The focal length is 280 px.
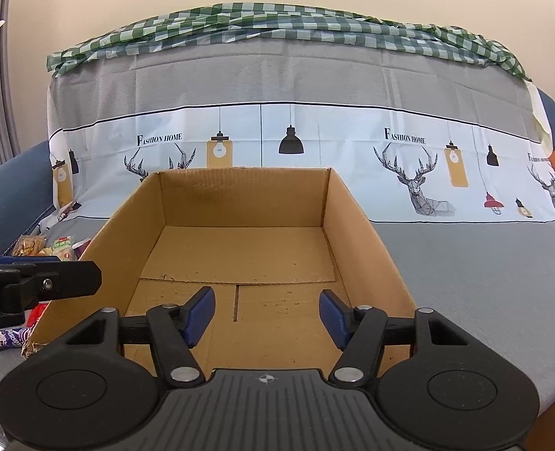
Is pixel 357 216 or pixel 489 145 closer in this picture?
pixel 357 216

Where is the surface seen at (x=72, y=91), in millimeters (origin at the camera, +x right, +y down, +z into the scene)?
(-540, -363, 527)

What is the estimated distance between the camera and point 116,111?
57.4 cm

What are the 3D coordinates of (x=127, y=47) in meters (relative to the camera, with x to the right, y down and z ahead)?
(-0.363, -0.442, 0.508)

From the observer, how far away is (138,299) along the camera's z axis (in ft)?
1.006

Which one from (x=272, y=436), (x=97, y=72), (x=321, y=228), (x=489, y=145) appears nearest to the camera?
(x=272, y=436)

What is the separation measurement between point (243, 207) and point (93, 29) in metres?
0.835

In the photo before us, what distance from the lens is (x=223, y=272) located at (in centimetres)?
36.1

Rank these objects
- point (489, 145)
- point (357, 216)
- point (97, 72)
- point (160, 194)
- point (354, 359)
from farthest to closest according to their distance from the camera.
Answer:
point (489, 145)
point (97, 72)
point (160, 194)
point (357, 216)
point (354, 359)

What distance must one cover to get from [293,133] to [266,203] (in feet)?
0.876

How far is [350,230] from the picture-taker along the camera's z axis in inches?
12.84

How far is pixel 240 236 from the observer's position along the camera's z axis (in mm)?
432

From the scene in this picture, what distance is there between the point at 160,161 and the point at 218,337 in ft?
1.570

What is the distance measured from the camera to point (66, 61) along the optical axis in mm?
476

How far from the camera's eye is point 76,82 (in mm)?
526

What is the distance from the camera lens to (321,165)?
2.061 feet

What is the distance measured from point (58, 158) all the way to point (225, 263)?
0.523 metres

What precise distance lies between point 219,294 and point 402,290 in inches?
8.64

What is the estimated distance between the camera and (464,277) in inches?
14.85

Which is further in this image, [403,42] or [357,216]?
[403,42]

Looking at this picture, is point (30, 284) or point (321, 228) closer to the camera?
point (30, 284)

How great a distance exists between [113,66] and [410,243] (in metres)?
0.795

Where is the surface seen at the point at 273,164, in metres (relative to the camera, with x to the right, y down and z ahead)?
(-0.009, -0.140, 0.632)
